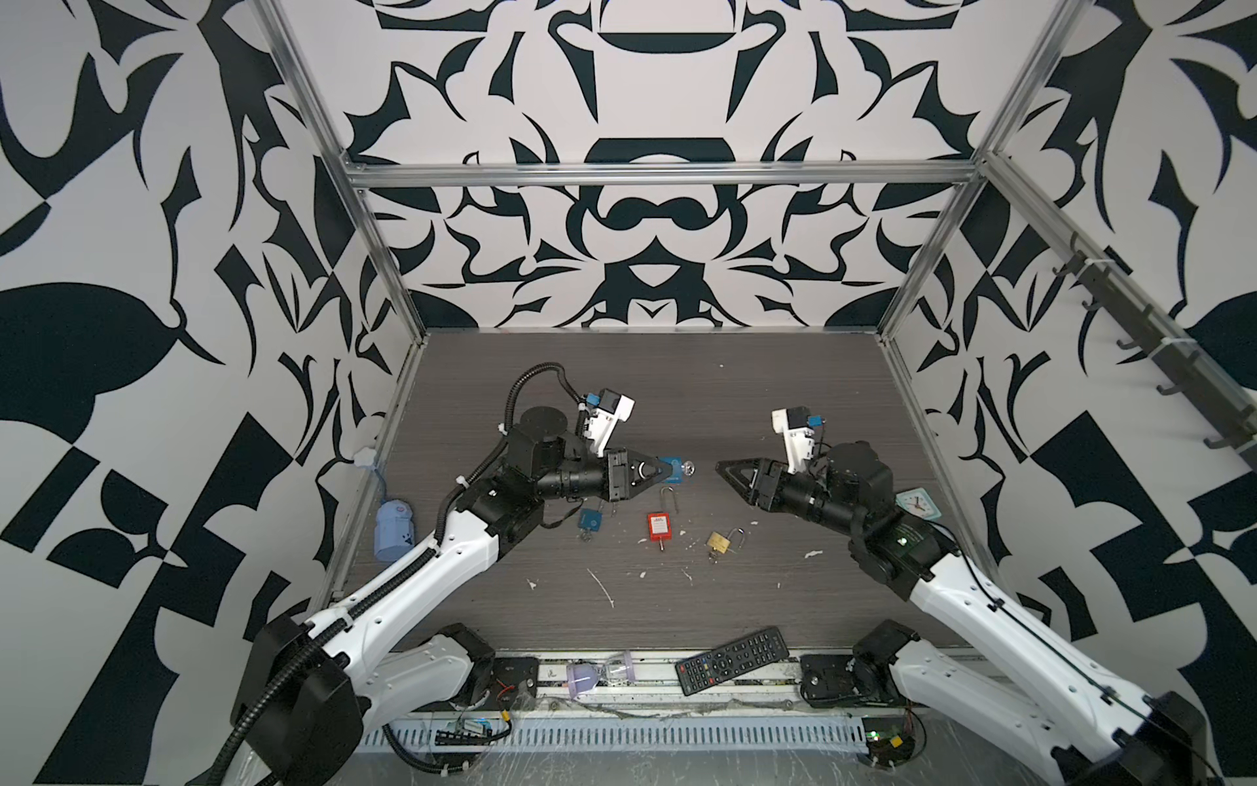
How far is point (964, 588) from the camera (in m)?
0.506
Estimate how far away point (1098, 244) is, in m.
0.720
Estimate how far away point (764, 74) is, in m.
0.840
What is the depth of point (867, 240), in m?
1.106
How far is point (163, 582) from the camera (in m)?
0.583
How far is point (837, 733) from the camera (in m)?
0.718
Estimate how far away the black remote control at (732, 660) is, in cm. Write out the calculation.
Actual span: about 18.2 cm
Endpoints: (677, 681), (786, 639)
Span in pixels = sqrt((786 - 677)^2 + (681 - 639)^2) = 117 px
Focal length: about 500 px
Distance = focal length * actual span / span in pixels = 500 * 18.2 / 117 = 77.8 cm
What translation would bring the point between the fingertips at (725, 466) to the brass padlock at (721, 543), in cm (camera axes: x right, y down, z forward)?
2.3, 16.5, 15.9
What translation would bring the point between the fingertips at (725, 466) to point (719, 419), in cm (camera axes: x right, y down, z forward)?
-2.0, -7.5, -6.2
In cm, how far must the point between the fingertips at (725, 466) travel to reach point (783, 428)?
10.8
